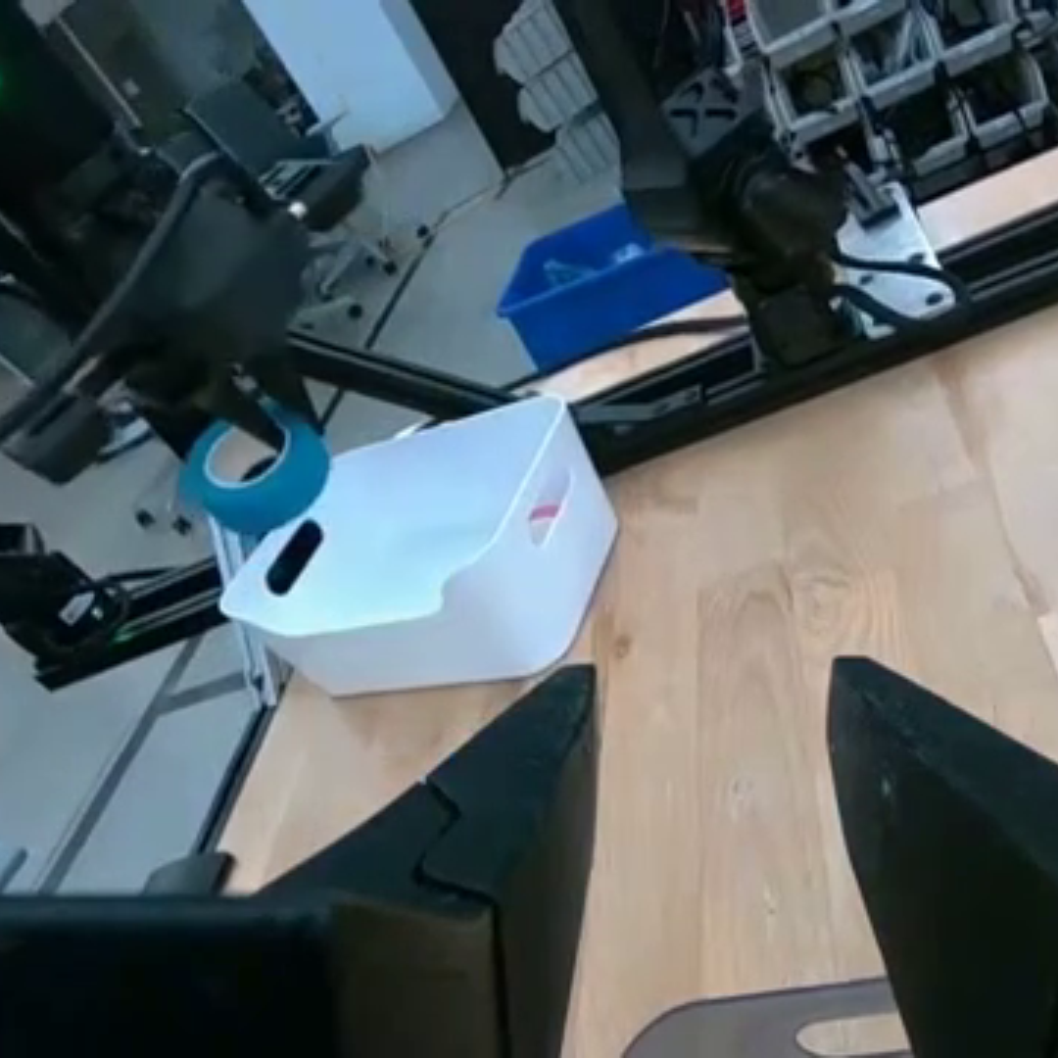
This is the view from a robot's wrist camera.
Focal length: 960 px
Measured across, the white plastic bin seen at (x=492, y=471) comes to 0.21 m.
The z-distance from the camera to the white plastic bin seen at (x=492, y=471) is 0.55 m.
